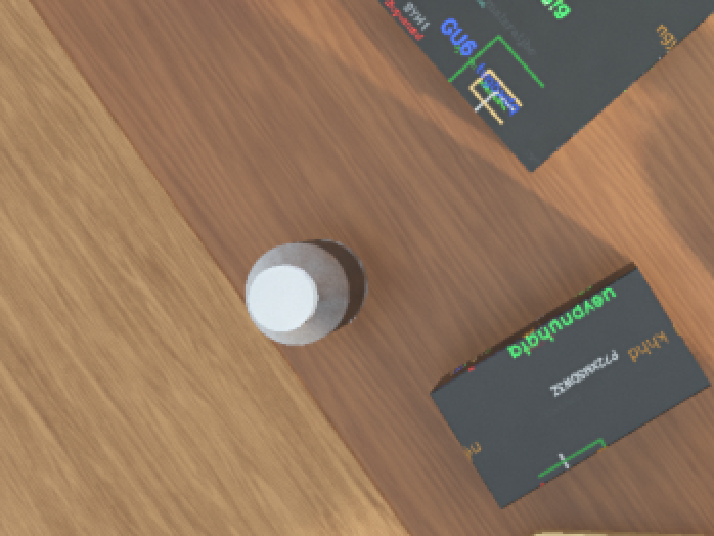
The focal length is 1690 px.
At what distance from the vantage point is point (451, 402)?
2.669 feet

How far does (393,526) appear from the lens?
5.964 feet

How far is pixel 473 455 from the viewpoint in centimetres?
81.3

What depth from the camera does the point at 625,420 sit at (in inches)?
31.61

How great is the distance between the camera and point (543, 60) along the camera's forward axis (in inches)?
33.46

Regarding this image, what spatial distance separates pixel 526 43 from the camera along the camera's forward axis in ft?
2.791
